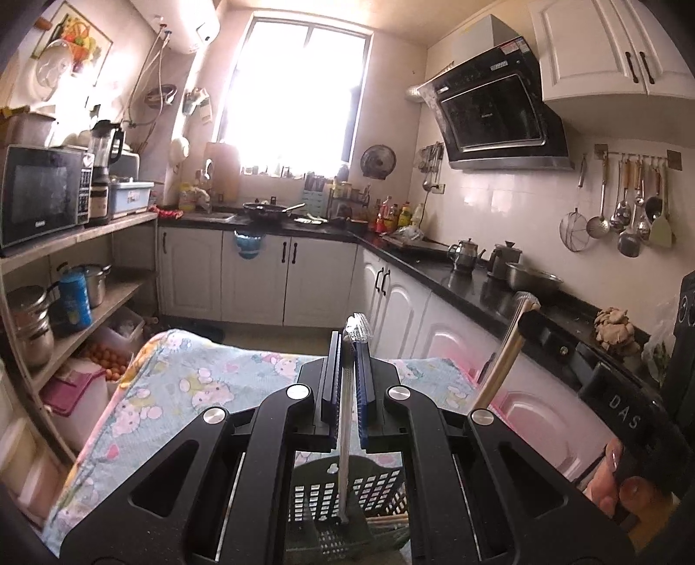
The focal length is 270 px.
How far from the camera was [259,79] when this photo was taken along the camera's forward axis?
172.4cm

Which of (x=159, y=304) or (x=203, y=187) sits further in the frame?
(x=203, y=187)

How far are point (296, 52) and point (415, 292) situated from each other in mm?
2272

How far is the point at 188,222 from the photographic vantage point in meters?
1.34

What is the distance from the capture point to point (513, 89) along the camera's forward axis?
77.6cm

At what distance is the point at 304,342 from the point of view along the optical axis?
1.62 metres

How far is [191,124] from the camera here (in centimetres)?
155.5

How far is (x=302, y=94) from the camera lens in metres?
1.85

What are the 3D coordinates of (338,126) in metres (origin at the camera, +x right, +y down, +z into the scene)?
(-0.073, -1.267, 2.007)

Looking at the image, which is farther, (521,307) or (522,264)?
(522,264)

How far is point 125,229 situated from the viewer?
1.21 metres

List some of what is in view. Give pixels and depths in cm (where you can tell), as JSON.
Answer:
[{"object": "dark perforated utensil basket", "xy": [382, 483], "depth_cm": 23.0}, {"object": "thin silvery utensil", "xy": [346, 435]}, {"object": "chopsticks", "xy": [500, 365], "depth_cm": 15.3}, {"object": "cartoon-print cloth", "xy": [196, 383], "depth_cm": 43.5}]

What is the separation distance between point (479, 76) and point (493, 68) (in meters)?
0.11

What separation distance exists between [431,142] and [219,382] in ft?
6.98

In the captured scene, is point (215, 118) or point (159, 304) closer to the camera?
point (159, 304)

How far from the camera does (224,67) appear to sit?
150.9cm

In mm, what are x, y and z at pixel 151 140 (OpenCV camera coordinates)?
(-1322, -926, 1279)

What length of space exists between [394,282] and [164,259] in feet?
4.37
